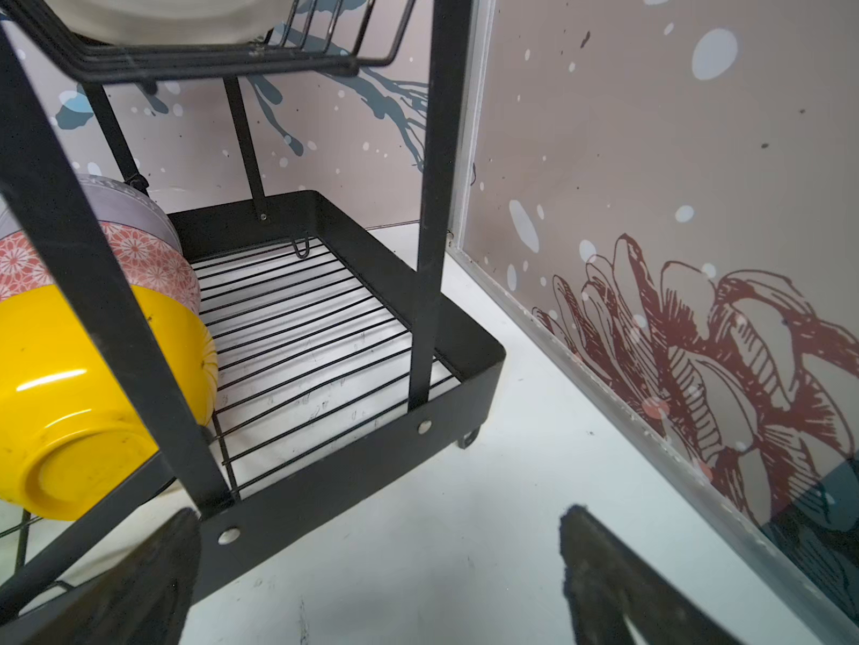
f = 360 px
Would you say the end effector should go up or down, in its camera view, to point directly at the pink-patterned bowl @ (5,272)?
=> up
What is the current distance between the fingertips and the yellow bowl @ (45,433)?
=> 134 millimeters
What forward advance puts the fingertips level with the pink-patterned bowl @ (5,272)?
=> 109 millimeters
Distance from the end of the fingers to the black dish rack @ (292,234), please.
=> 354 millimeters
